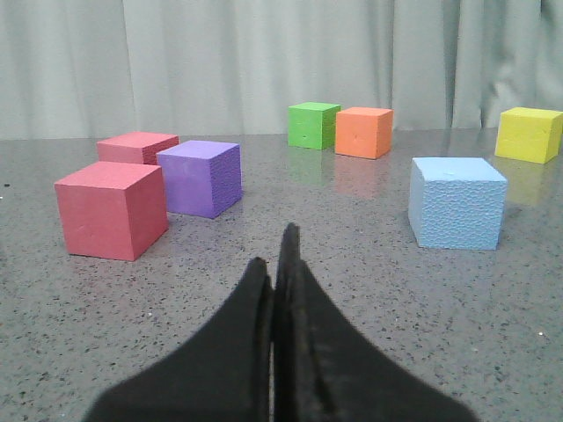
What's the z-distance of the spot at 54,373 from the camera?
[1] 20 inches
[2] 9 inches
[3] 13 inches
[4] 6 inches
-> 2
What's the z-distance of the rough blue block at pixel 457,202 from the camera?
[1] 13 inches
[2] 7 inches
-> 1
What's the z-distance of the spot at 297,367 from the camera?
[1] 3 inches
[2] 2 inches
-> 1
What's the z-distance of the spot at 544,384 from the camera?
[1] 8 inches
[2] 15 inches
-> 1
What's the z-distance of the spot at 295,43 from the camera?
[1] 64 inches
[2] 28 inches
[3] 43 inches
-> 2
